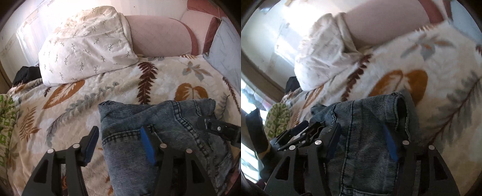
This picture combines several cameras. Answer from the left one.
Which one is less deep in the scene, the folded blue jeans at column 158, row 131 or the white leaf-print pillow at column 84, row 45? folded blue jeans
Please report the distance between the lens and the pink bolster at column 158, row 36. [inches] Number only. 11.5
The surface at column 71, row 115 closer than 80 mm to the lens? no
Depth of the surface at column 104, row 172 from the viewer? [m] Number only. 0.112
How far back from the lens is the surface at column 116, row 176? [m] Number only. 0.078
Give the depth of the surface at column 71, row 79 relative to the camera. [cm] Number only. 26.7
